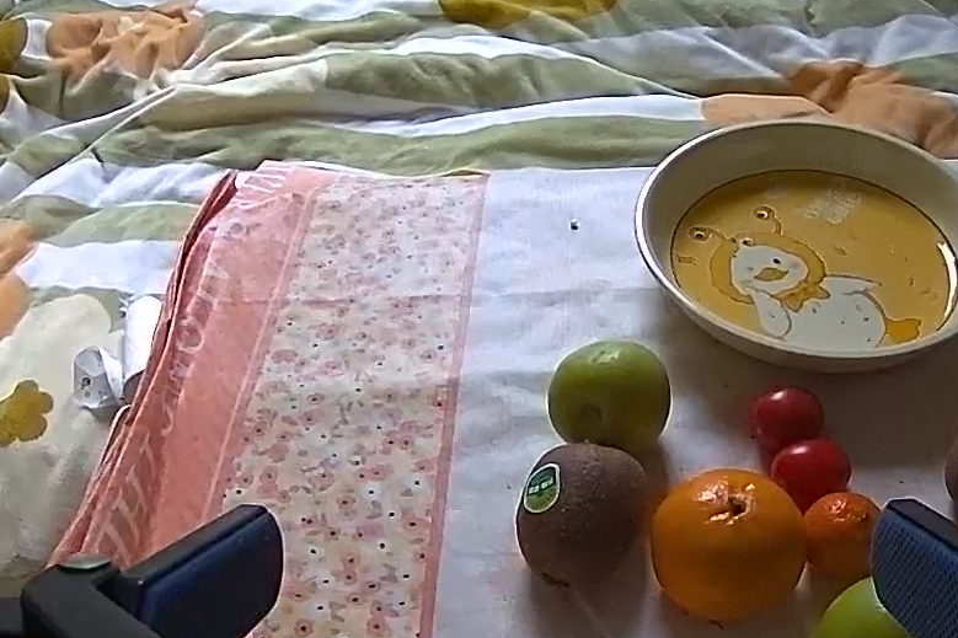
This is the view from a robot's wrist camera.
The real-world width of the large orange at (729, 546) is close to 0.061m.
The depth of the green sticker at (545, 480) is 0.365m.
